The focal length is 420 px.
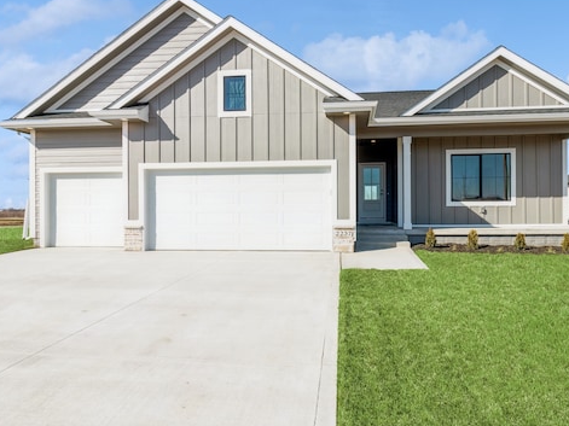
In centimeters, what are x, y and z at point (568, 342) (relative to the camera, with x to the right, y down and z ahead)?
(289, 131, 406)

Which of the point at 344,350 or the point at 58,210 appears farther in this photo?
the point at 58,210

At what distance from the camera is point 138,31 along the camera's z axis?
13176 millimetres

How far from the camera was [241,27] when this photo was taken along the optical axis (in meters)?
10.4

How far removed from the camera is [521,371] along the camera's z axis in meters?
3.47

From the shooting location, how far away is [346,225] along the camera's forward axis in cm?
1018

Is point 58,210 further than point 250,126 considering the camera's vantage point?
Yes

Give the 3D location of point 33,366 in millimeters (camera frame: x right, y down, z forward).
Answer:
(-2296, 1412, 4006)

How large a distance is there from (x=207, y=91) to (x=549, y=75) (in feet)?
31.0

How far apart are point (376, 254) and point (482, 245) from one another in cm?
341

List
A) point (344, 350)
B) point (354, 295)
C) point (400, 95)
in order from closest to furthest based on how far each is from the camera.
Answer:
point (344, 350) → point (354, 295) → point (400, 95)

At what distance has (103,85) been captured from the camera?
44.5 feet

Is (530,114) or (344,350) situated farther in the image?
(530,114)

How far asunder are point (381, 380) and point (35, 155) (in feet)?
42.7

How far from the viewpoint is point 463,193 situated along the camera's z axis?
12.5 m

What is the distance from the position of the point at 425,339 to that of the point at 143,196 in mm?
8857

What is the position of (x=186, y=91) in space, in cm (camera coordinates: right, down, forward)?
(-247, -311, 1100)

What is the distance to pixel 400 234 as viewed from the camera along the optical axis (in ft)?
37.4

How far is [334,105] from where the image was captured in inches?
386

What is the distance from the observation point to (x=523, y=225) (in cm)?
1210

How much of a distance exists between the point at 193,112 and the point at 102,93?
4345mm

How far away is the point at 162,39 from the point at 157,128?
3.97m

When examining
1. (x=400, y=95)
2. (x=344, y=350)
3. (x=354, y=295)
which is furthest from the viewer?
(x=400, y=95)
